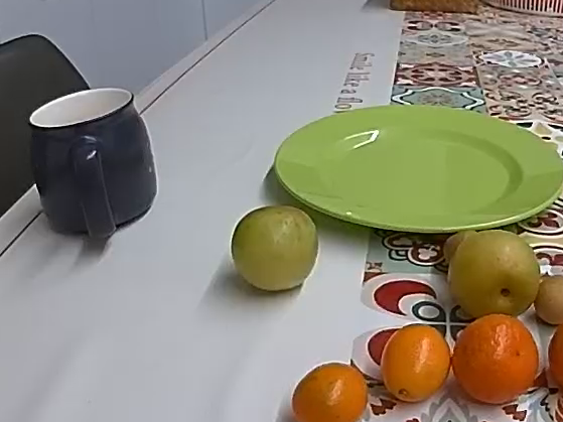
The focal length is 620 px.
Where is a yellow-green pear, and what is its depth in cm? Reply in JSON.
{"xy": [493, 273], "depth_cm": 30.6}
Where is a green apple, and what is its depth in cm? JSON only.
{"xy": [276, 248], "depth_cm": 33.4}
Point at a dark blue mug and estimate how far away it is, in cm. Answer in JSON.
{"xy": [93, 160], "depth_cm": 36.7}
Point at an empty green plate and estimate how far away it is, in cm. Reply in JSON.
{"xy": [420, 170], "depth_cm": 47.6}
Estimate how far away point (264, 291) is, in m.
0.360
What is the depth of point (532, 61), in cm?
75.5
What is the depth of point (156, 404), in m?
0.288
